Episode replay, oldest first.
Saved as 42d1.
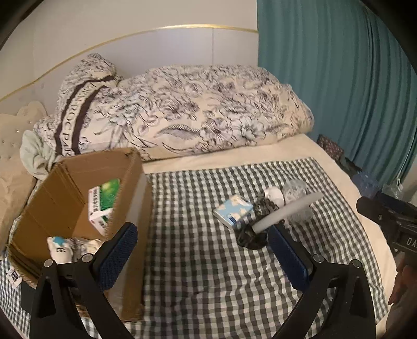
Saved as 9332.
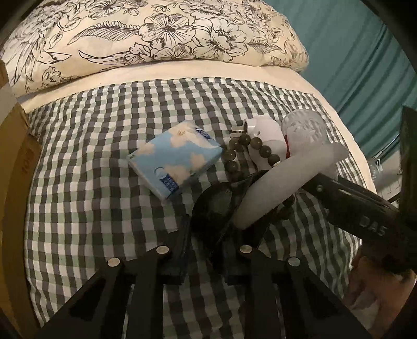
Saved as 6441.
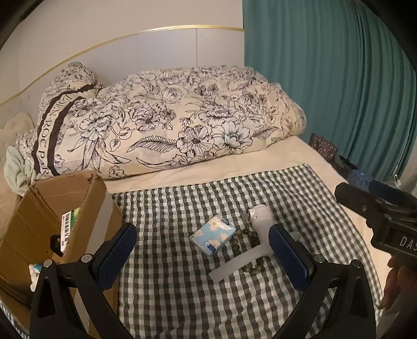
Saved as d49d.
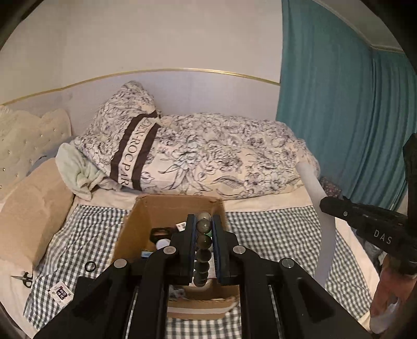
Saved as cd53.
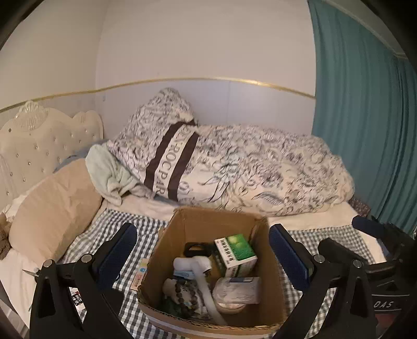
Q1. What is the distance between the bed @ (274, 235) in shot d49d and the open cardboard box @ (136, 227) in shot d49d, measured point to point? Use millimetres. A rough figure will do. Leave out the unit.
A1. 439

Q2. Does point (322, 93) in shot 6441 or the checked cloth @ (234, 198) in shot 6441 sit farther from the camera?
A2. point (322, 93) in shot 6441

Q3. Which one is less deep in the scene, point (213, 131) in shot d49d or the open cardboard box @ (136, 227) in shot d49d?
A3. open cardboard box @ (136, 227) in shot d49d

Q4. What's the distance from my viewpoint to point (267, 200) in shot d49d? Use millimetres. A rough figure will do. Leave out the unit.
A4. 662

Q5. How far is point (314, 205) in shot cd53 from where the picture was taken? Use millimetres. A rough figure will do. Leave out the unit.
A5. 560

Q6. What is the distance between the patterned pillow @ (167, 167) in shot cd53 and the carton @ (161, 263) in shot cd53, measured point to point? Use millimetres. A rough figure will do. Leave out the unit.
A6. 339

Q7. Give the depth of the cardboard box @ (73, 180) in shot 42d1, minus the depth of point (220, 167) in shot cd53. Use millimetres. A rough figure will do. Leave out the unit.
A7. -261

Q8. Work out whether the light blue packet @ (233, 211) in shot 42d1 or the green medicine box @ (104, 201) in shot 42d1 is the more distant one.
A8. light blue packet

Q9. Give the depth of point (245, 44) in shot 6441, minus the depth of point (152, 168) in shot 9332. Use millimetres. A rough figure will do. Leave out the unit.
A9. 707

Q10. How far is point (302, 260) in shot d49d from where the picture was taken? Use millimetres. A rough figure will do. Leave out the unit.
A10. 390

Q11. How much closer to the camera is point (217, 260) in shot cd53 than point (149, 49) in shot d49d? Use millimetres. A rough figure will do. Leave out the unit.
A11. 555

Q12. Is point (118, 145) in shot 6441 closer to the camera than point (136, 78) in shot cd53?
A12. Yep.

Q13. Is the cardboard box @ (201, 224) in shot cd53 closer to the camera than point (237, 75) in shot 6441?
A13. Yep.

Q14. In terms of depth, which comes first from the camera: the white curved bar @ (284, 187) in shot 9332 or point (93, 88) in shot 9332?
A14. white curved bar @ (284, 187) in shot 9332

